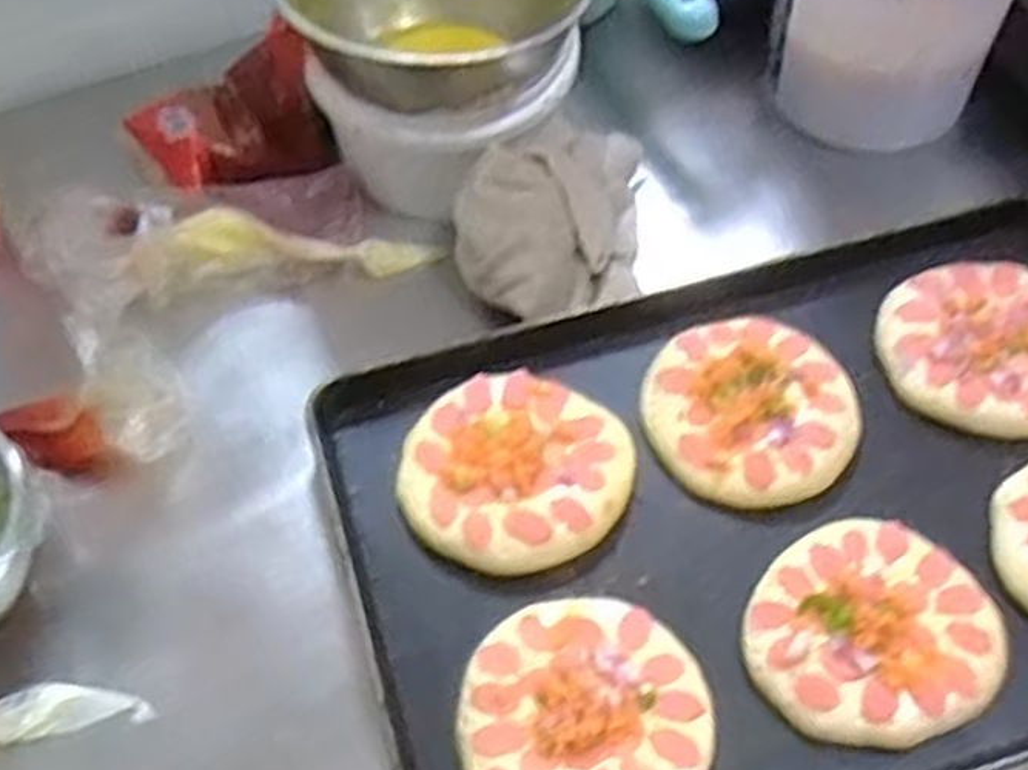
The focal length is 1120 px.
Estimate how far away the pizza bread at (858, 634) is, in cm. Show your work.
Endpoints: (740, 639), (1009, 639)
True size ≈ 16.8 cm
Apparent size = 1009 − 740 = 269 px
Distance = focal length × true size / apparent size = 1120 × 16.8 / 269 = 69.9 cm
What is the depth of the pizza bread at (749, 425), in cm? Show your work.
Endpoints: (640, 412), (862, 412)
True size ≈ 15.6 cm
Apparent size = 862 − 640 = 222 px
Distance = focal length × true size / apparent size = 1120 × 15.6 / 222 = 78.7 cm
